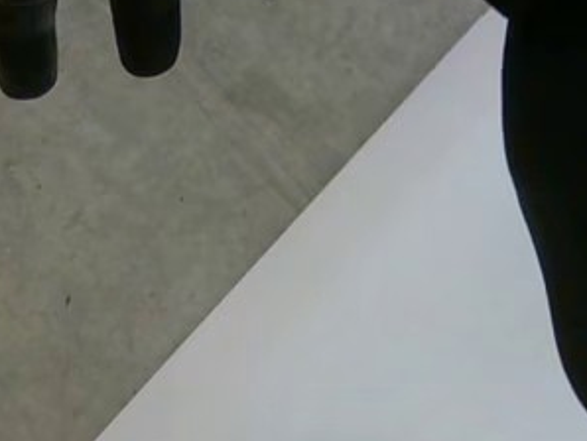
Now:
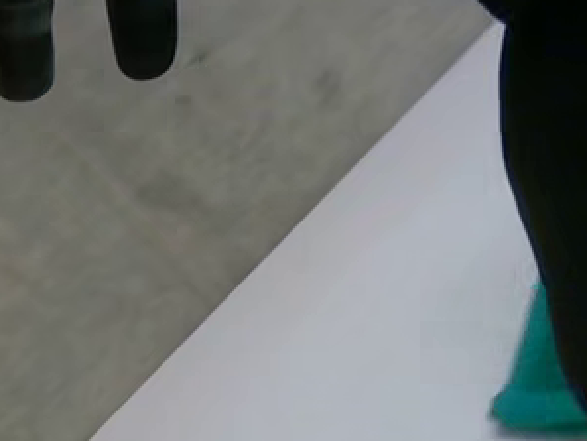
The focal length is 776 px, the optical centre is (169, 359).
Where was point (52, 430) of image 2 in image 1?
[146, 334]
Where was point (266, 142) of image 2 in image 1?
[352, 37]
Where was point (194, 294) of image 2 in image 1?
[282, 195]
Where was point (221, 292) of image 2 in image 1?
[309, 193]
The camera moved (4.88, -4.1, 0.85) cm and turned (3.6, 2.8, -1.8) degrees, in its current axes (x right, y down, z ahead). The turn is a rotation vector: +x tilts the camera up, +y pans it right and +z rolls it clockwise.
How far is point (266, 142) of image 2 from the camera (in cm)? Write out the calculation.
Match in image 1: (352, 37)
Lens distortion: small
Corrected for the turn = (352, 37) rotated by (-3.6, -2.8, 1.8) degrees = (318, 101)
Parallax in x = 318 - 266 = 52 px
Pixels from centre = 318 - 169 = 149 px
Depth = (focal length × move right - pixels from centre × move ahead) / parallax = (776 × 4.88 - 149 × 0.85) / 52 = (3786.88 - 126.65) / 52 = 3660.23 / 52 = 70.4 cm
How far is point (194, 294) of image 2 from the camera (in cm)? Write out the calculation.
Match in image 1: (282, 195)
Lens distortion: small
Corrected for the turn = (282, 195) rotated by (-3.6, -2.8, 1.8) degrees = (247, 249)
Parallax in x = 247 - 194 = 53 px
Pixels from centre = 247 - 169 = 78 px
Depth = (focal length × move right - pixels from centre × move ahead) / parallax = (776 × 4.88 - 78 × 0.85) / 53 = (3786.88 - 66.3) / 53 = 3720.58 / 53 = 70.2 cm
